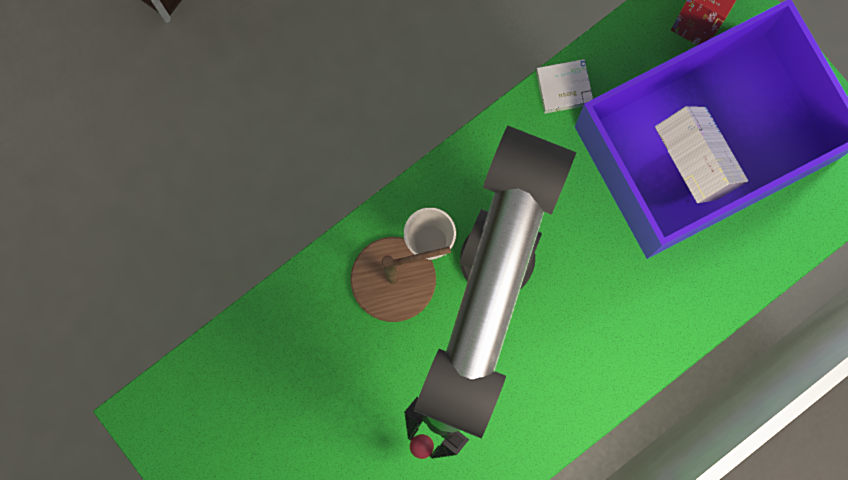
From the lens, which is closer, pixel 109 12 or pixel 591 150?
pixel 591 150

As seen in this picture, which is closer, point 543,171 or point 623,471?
point 543,171

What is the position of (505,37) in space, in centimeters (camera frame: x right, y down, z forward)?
(18.0, -44.8, 308.9)

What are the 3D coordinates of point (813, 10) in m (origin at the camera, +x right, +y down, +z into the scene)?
(0.862, -0.508, 3.088)

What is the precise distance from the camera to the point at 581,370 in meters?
2.36

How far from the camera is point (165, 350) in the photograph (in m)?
3.00

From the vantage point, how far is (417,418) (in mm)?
2145

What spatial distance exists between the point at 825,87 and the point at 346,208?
1.13 m

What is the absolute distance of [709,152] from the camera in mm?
2219

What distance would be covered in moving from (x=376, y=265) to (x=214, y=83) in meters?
0.90

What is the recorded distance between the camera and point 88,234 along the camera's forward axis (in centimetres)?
304.0

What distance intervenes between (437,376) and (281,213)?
1.15 m

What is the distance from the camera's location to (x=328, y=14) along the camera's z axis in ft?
10.18

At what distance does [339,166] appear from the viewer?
3.05 m

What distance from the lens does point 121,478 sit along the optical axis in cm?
296.4

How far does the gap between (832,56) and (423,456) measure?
1.44m

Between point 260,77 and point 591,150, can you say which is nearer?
point 591,150

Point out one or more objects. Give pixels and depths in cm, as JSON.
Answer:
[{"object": "ball", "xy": [421, 446], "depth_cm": 222.8}]
